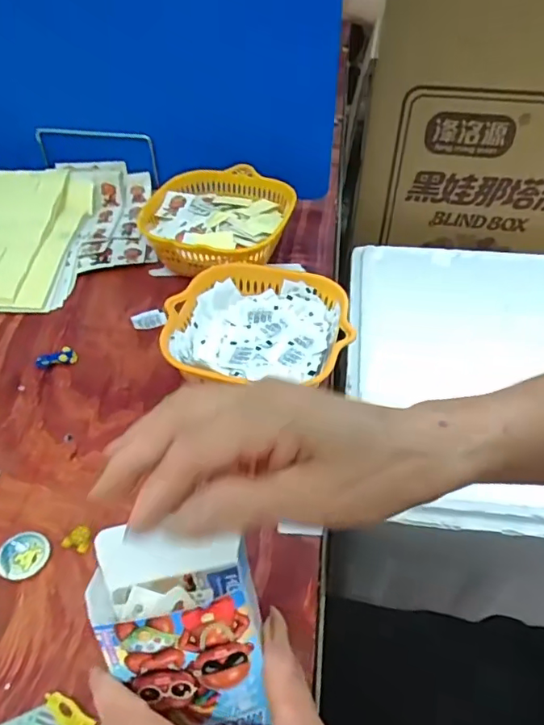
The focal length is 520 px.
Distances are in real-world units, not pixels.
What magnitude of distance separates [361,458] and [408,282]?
0.571 metres

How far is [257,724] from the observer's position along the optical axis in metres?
0.237

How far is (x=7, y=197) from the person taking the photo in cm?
58.9

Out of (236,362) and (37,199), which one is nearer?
(236,362)

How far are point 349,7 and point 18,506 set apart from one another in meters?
1.030

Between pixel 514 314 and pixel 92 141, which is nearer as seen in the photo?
pixel 92 141

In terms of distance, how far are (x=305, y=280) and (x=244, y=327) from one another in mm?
67

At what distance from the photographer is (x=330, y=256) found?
562mm

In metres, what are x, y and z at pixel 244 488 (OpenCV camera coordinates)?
(-0.011, 0.050, 0.205)

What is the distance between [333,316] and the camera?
0.438 m

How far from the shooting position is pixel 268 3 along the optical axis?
0.589 meters

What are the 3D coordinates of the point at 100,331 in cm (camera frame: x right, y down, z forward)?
(-16.4, -3.0, 49.8)

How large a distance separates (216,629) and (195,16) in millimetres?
719

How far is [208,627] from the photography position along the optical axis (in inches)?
8.67

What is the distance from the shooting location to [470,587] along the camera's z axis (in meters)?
0.530

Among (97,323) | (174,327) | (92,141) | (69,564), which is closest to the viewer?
(69,564)

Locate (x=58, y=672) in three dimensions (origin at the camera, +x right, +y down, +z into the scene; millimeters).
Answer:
(-121, 176, 295)

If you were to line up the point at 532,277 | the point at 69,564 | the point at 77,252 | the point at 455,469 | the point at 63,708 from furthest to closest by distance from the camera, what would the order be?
1. the point at 532,277
2. the point at 77,252
3. the point at 69,564
4. the point at 63,708
5. the point at 455,469

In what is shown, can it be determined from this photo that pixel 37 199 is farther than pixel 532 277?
No

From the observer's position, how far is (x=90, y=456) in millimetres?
399

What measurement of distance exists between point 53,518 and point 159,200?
0.348 meters

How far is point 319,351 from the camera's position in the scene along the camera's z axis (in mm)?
423

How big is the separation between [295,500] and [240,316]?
0.273 m
